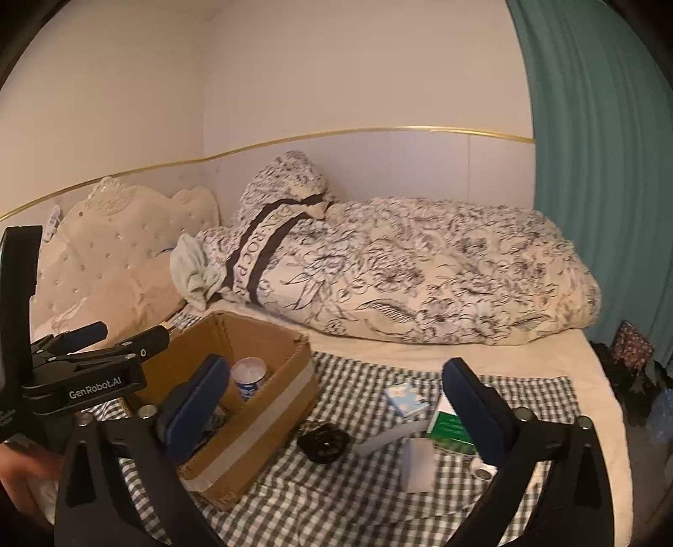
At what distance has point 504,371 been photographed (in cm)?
44.7

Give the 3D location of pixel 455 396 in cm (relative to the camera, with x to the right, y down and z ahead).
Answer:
(5.1, 4.9, 9.6)

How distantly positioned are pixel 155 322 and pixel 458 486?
85.8 centimetres

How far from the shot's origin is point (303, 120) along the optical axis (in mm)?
1241

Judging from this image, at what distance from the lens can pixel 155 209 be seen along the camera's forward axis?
1.264m

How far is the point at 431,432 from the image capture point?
0.953 ft

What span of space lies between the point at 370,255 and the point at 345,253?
0.211 ft

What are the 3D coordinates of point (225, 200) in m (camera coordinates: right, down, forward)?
(-0.802, -0.601, 1.703)

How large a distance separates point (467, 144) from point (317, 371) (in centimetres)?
112.7

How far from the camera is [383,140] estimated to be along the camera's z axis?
44.11 inches

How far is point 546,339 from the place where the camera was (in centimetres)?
49.4

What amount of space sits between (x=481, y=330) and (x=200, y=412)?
58.1cm

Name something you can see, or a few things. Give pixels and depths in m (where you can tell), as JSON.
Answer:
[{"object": "flowery quilt", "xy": [421, 274], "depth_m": 0.597}, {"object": "teal curtain", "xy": [597, 168]}, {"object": "checked cloth", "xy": [362, 379], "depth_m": 0.496}, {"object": "small blue flowery pack", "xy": [405, 399], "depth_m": 0.417}]

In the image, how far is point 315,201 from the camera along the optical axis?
941 mm

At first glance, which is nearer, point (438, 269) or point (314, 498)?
point (314, 498)

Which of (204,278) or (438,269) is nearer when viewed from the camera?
(438,269)

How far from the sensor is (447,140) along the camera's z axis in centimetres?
99.2

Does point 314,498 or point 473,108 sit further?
point 473,108
